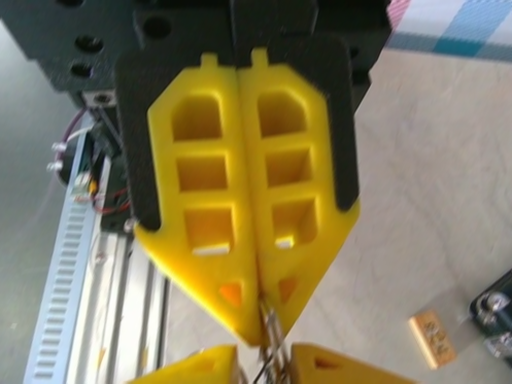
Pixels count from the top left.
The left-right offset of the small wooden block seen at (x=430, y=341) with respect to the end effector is 19.6 centimeters right.
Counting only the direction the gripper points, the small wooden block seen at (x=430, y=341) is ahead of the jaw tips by 28.7 centimeters.
